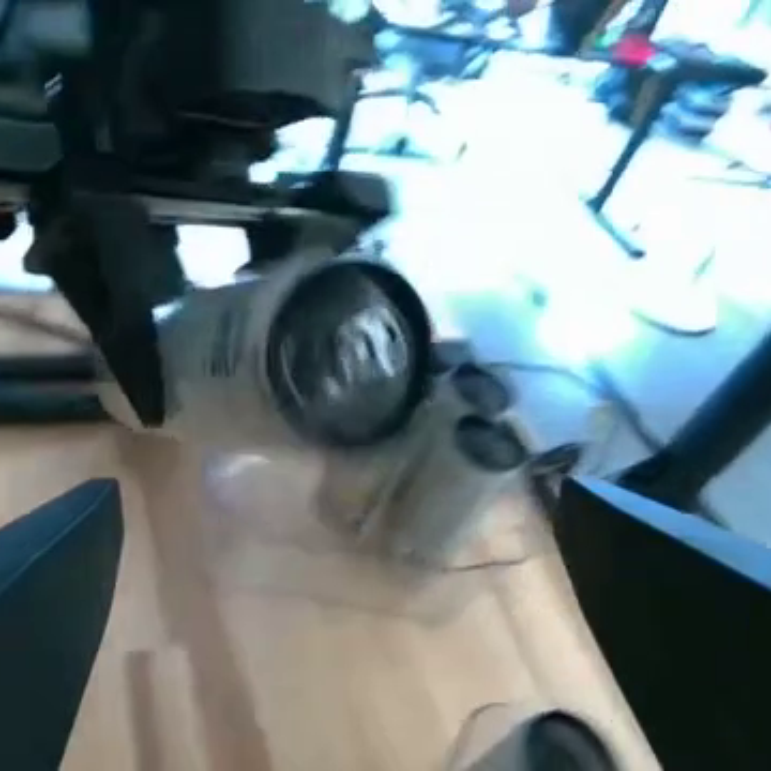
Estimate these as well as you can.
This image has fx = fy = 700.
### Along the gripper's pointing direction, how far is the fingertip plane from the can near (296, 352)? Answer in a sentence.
Measured along the approach axis, the fingertips are short of the can near (296, 352) by 76 mm.

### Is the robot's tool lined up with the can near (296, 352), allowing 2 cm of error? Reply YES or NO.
YES

